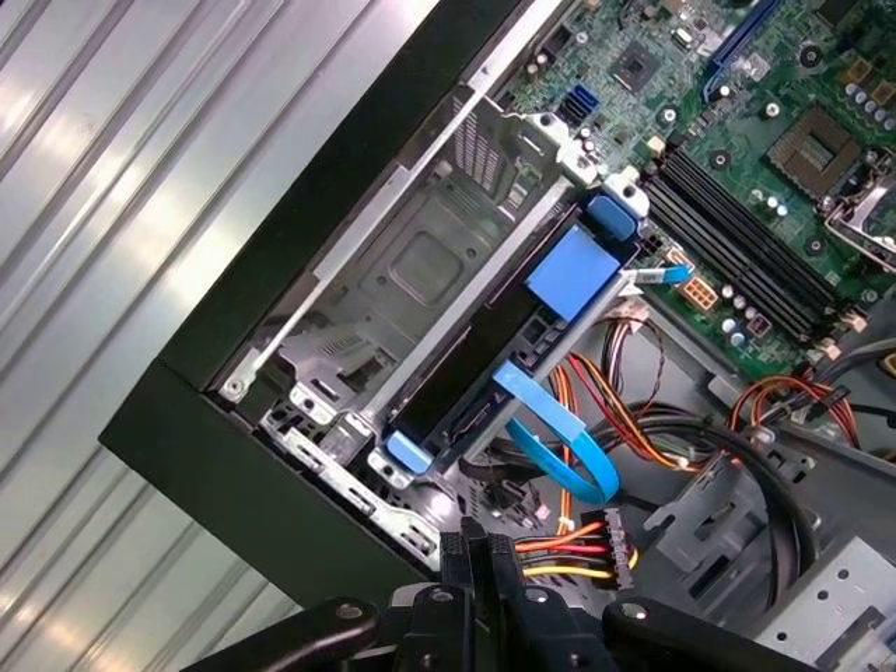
Wider than 2.1 cm? I mean the processor chip at pixel (816, 150). True or false?
true

